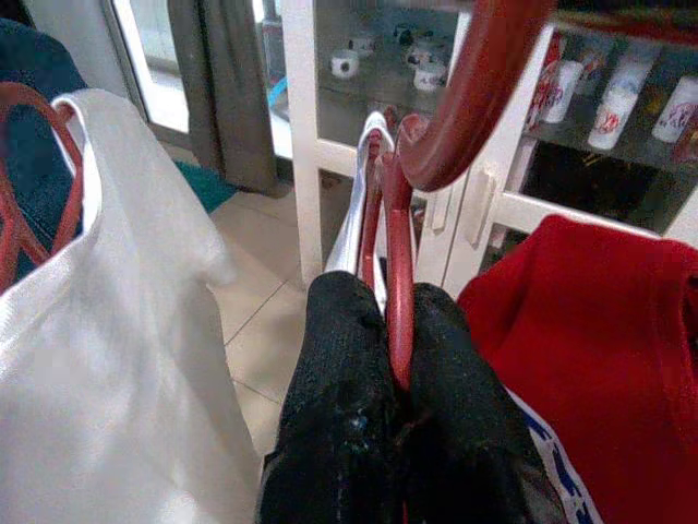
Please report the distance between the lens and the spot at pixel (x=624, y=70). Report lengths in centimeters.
~63.8 cm
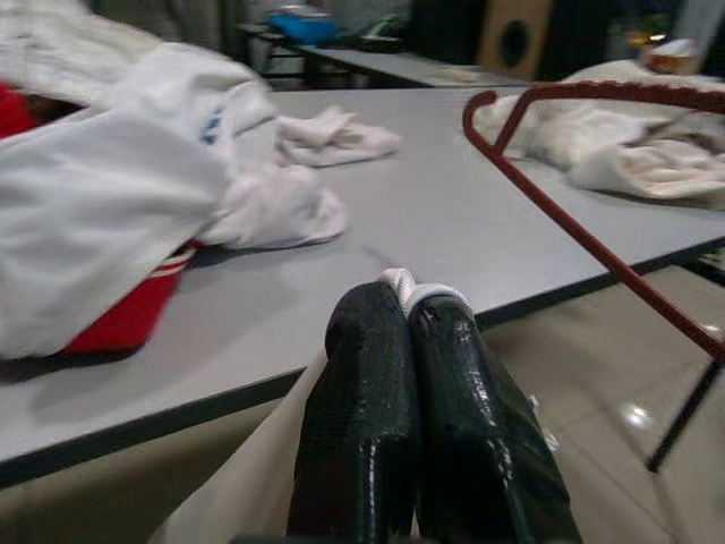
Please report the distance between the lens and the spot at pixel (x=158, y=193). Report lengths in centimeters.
~23.3 cm
